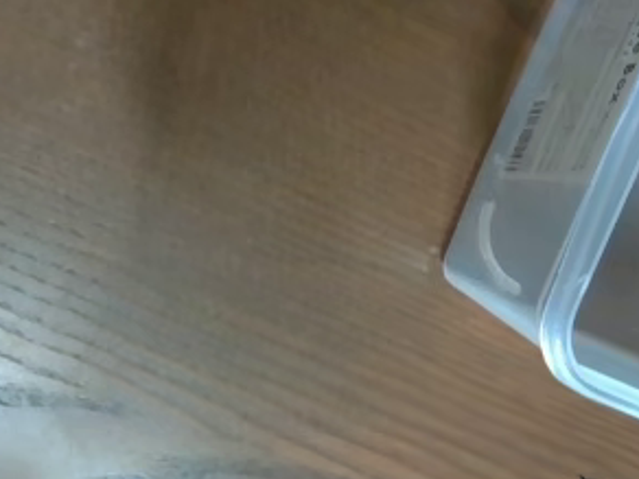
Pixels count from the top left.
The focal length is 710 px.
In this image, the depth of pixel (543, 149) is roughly 24 cm.
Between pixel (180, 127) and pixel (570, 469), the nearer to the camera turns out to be pixel (180, 127).
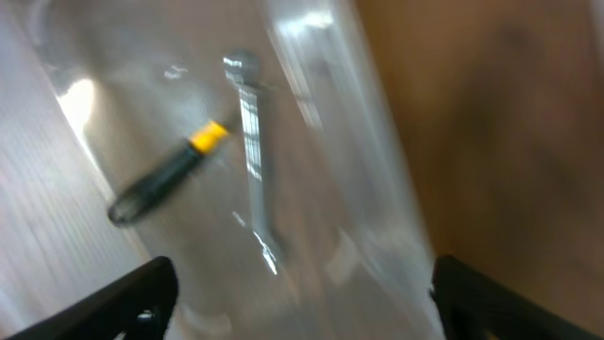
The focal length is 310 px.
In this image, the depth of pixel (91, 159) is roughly 22 cm.
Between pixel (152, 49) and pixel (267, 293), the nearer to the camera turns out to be pixel (152, 49).
